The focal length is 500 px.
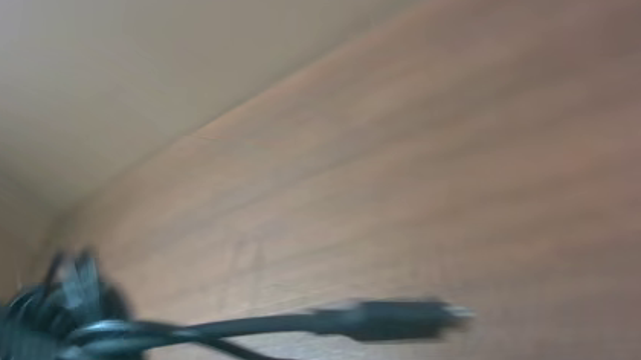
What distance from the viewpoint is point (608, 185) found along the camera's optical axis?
31.0 cm

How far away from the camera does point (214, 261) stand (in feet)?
1.683

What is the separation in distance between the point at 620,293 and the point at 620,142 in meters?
0.104

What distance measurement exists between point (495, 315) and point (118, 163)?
758 millimetres

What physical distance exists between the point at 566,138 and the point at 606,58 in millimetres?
73

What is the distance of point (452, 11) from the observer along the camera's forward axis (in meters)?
0.544

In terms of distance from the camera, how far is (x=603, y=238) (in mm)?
290

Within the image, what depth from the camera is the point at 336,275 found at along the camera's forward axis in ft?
1.293

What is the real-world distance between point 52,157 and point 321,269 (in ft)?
2.291

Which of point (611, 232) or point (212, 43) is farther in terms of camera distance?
point (212, 43)

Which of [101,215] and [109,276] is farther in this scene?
[101,215]

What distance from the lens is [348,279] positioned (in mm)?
382

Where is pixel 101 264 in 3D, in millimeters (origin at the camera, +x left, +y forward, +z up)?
(322, 691, -124)

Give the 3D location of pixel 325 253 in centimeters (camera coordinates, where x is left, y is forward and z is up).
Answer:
(-0.4, 41.8, -6.3)

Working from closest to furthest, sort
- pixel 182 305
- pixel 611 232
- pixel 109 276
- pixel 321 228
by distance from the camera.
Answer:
pixel 611 232 < pixel 321 228 < pixel 182 305 < pixel 109 276

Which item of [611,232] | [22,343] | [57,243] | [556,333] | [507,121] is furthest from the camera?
[57,243]

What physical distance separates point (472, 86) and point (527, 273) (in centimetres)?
19.8

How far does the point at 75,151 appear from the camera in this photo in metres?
0.866

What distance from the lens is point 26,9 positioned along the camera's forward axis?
0.670 meters

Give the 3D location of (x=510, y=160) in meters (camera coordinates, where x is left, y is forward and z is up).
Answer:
(-0.132, 0.366, 0.013)

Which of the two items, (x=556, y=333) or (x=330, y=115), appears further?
(x=330, y=115)

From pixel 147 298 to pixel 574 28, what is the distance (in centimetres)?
49.2

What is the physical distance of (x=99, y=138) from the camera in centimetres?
83.6
